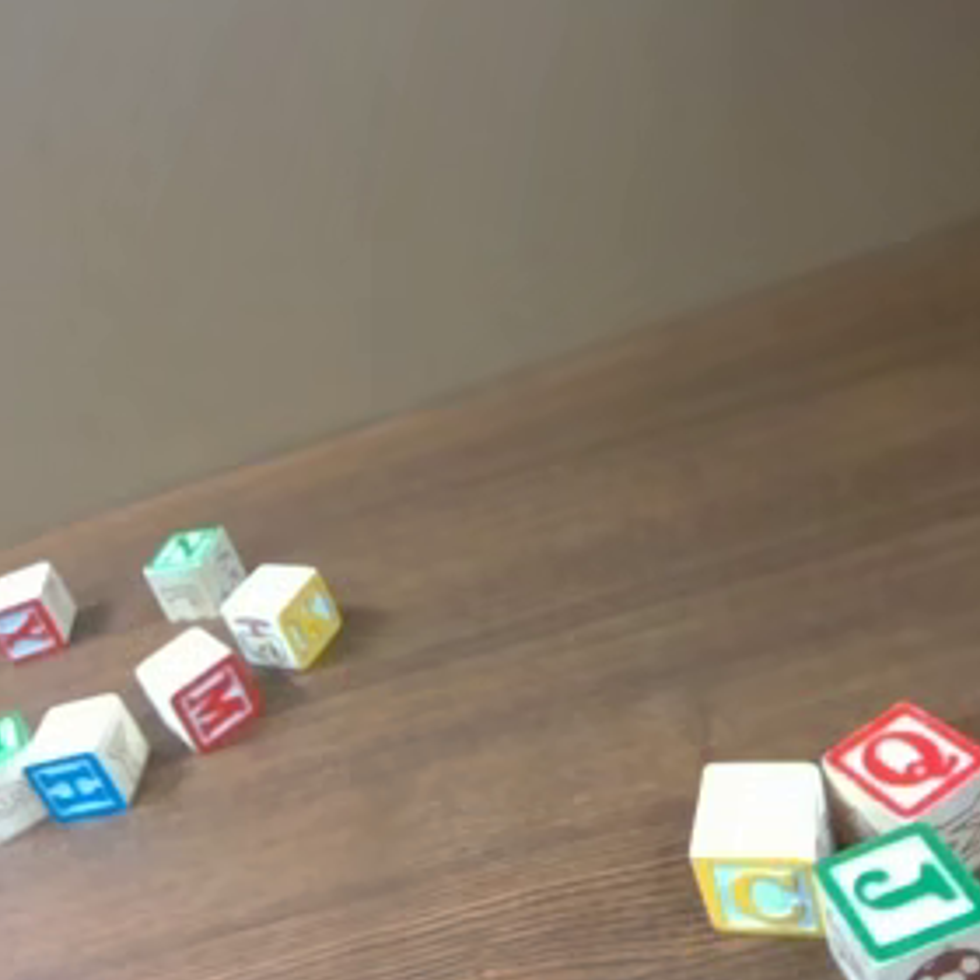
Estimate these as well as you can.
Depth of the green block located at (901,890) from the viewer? around 25.0 cm
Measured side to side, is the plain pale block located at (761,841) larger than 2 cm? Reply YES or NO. YES
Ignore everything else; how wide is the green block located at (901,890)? around 3.0 cm
